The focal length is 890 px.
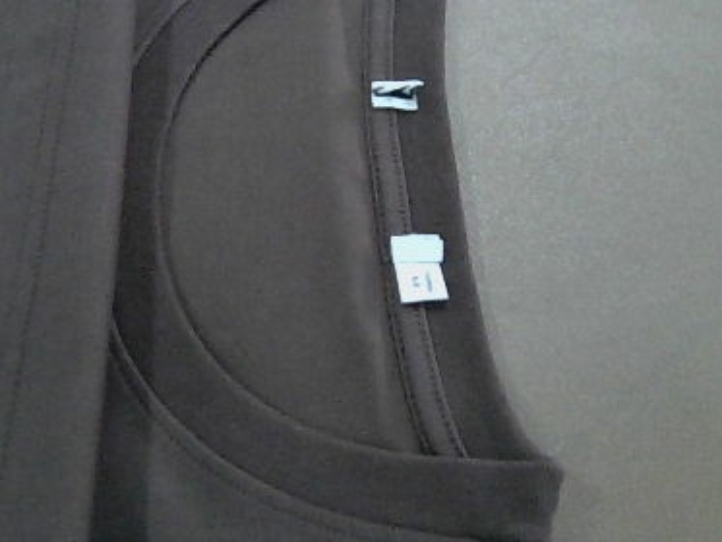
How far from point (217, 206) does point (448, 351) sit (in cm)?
7.3

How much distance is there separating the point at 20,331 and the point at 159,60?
9.0 cm

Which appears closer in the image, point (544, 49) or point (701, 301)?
point (701, 301)

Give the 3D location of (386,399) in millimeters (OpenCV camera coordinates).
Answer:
(6, 31, 219)

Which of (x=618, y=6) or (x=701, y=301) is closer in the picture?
(x=701, y=301)

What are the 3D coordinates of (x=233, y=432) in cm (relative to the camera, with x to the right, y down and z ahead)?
(-3.1, 3.9, 21.5)

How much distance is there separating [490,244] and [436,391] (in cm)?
4.3

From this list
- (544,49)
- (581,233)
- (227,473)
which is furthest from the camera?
(544,49)

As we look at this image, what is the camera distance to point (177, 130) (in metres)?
0.252

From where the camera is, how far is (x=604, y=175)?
0.246 meters

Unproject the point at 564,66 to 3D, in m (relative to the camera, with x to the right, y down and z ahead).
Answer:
(0.058, -0.059, 0.261)

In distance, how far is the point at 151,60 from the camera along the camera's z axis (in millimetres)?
261

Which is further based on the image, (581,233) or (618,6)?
(618,6)

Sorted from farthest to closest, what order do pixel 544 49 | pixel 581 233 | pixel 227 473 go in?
pixel 544 49, pixel 581 233, pixel 227 473

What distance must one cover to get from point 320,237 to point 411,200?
0.088 ft

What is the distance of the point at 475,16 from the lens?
269 mm

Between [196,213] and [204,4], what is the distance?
72 mm

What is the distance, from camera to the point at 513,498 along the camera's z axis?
20.9cm

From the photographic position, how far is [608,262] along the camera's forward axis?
0.235m

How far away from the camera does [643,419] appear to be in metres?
0.218

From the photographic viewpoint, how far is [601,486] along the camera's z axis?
0.694ft

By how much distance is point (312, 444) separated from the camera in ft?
0.703

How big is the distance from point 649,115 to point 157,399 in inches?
6.09
